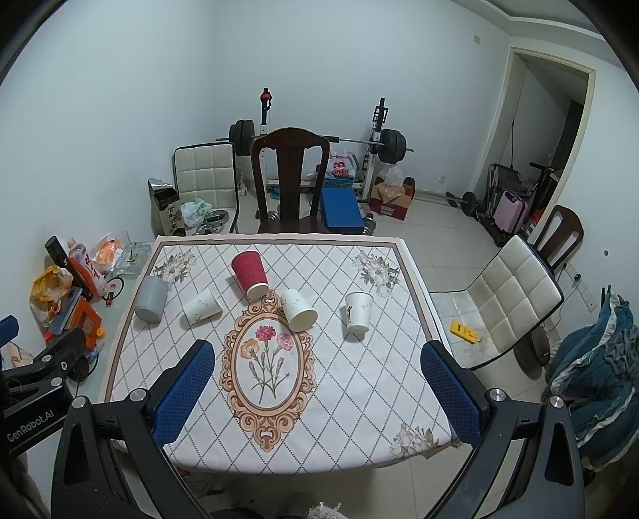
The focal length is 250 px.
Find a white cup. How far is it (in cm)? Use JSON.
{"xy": [300, 316], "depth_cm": 54.9}
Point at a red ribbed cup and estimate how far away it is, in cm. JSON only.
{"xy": [247, 265], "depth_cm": 62.0}
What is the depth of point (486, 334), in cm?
93.4
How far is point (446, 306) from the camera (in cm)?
104.1
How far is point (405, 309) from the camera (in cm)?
65.4
